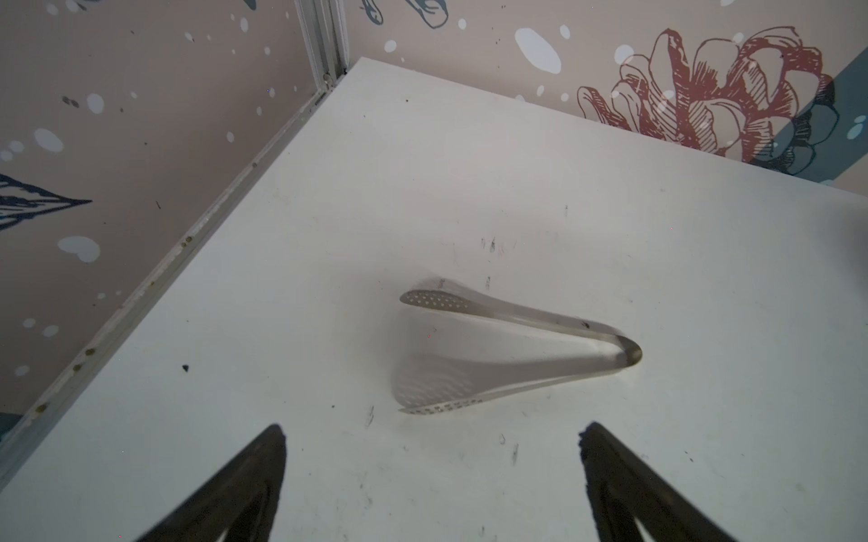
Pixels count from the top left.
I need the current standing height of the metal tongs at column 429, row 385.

approx. 1.7 cm

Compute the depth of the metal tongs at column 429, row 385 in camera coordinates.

approx. 21.7 cm

